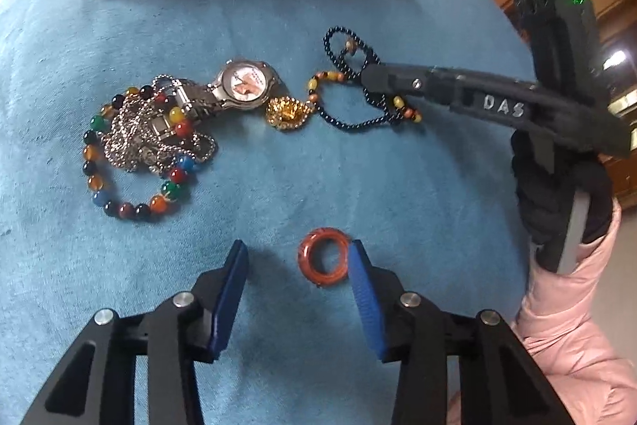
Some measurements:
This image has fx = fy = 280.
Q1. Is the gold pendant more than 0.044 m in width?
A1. Nope

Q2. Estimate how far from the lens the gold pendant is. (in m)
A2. 0.147

